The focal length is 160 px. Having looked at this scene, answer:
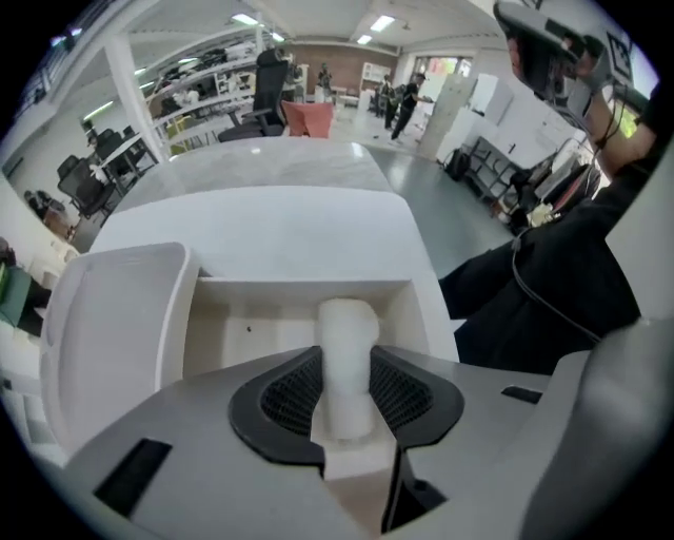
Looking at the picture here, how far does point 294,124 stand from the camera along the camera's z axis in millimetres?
1557

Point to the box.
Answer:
[427, 309]

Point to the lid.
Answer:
(112, 331)
